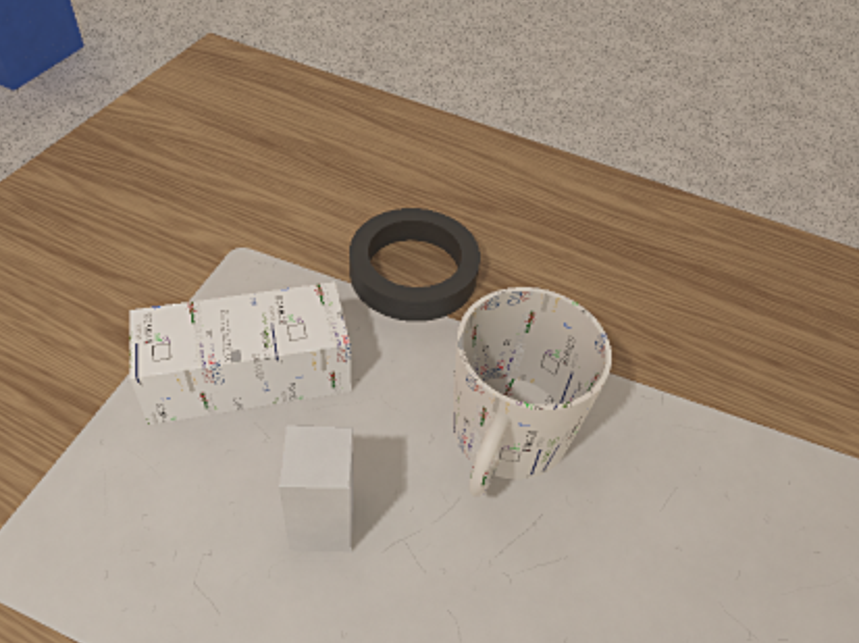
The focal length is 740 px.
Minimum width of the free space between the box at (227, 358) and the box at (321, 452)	7 centimetres
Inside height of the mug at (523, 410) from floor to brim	9 centimetres
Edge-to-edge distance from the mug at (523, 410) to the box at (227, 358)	7 centimetres
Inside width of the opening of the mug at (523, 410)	9 centimetres
